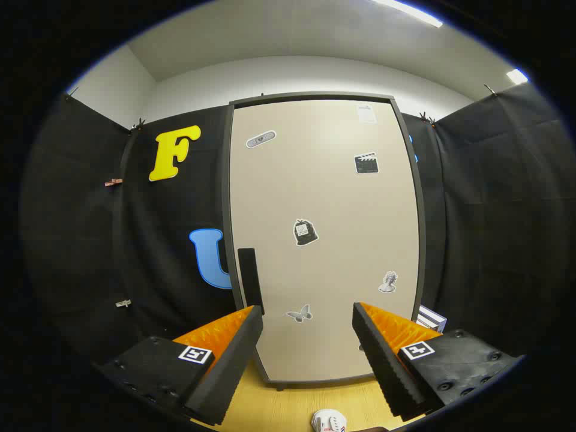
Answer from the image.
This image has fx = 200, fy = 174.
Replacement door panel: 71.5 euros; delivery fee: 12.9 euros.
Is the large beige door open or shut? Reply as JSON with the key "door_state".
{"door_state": "shut"}
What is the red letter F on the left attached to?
The letter F is actually yellow, and it is on the black curtain.
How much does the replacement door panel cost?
71.5 euros
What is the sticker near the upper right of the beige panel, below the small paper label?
It is a sticker of a film clapperboard.
The tall beige shoe cabinet door at pixel [325, 240] or the spot at pixel [188, 256], which one's closer? Reply in plain English.
the tall beige shoe cabinet door at pixel [325, 240]
